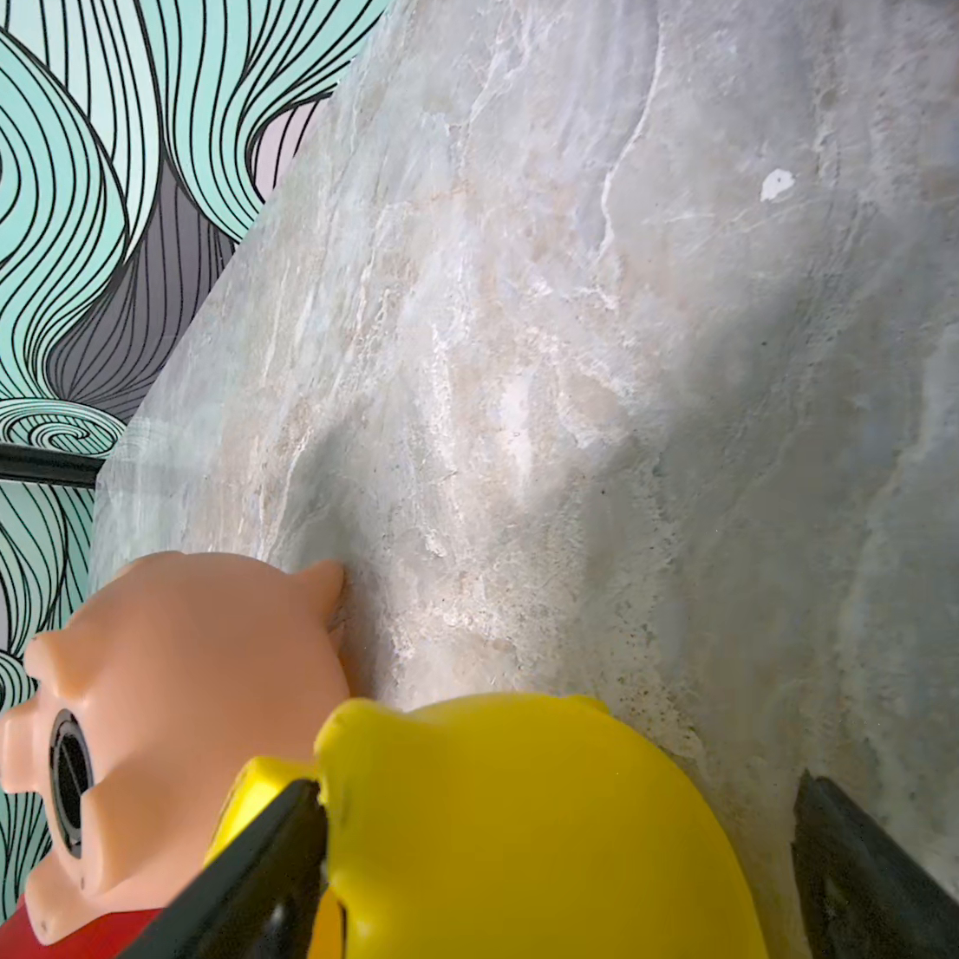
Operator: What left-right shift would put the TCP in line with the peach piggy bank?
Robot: Should be 117 millimetres left.
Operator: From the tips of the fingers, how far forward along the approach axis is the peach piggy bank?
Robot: About 79 millimetres, forward only.
